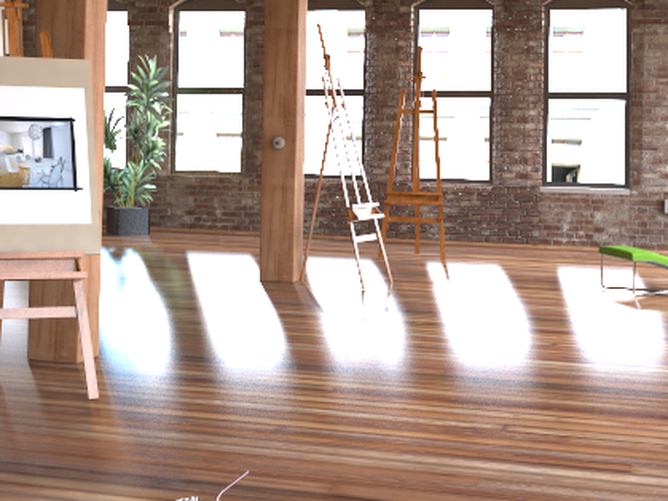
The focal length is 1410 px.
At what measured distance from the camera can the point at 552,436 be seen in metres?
6.09

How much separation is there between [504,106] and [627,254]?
4.80 metres

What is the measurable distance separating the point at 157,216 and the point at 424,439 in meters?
11.4

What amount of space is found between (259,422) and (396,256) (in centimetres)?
844

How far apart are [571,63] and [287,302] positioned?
22.3 ft

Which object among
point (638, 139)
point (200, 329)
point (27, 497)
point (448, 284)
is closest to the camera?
point (27, 497)

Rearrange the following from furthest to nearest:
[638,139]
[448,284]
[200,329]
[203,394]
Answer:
1. [638,139]
2. [448,284]
3. [200,329]
4. [203,394]

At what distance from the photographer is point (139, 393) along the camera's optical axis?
666cm

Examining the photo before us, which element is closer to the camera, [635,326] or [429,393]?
[429,393]

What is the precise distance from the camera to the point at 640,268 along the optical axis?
13903mm

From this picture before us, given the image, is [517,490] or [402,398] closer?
[517,490]

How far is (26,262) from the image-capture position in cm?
642

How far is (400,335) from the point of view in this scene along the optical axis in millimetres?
8851

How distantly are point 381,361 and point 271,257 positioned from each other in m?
3.94

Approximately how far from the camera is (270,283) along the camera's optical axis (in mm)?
11579

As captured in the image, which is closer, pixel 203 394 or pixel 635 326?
pixel 203 394

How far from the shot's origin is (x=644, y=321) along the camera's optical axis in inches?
392

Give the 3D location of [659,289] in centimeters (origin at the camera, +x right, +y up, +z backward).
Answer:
(267, -30, -1206)

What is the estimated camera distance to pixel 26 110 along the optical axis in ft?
21.4

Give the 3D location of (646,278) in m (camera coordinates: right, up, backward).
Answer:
(2.76, -0.23, -12.97)

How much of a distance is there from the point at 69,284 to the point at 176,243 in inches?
311

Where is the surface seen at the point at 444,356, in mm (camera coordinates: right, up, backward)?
(606, -582, -8098)

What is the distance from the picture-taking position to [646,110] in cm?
1564
